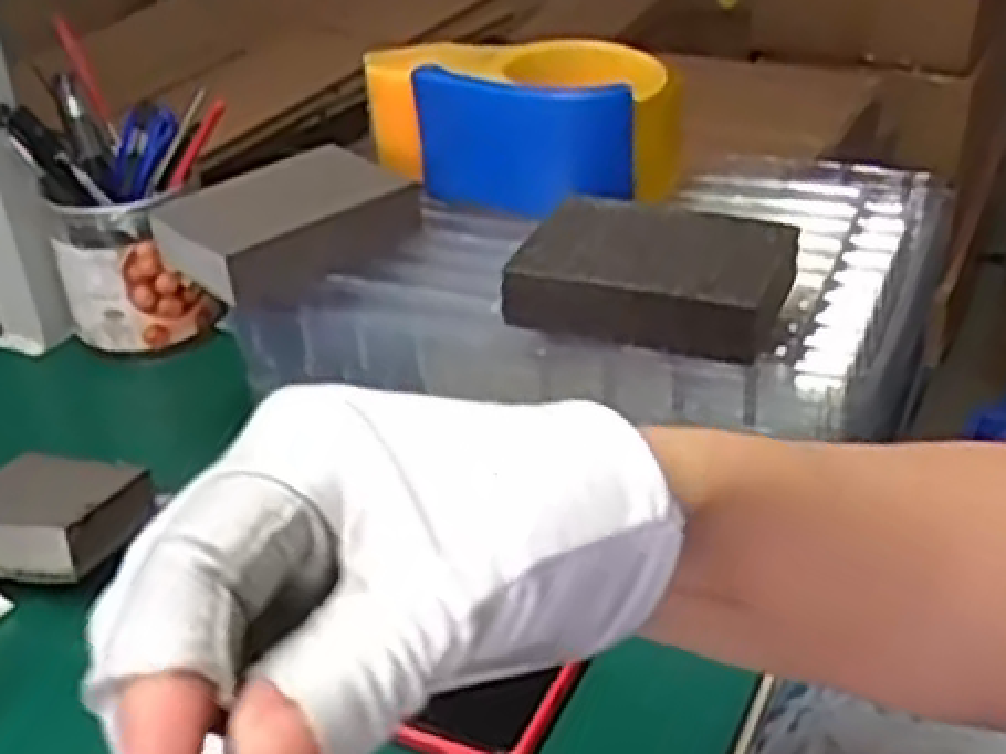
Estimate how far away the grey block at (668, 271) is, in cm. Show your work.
Endpoints: (512, 254), (787, 298)
Real span: about 10.9 cm
Span in pixels = sqrt((787 - 512)^2 + (298 - 254)^2) = 278 px
Focal length: about 1300 px
Distance from the camera = focal length * real span / span in pixels = 1300 * 10.9 / 278 = 51.0 cm
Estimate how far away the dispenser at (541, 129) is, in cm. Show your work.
Endpoints: (371, 133), (681, 123)
Real span: about 14.7 cm
Span in pixels = sqrt((681 - 371)^2 + (133 - 123)^2) = 310 px
Distance from the camera = focal length * real span / span in pixels = 1300 * 14.7 / 310 = 61.6 cm
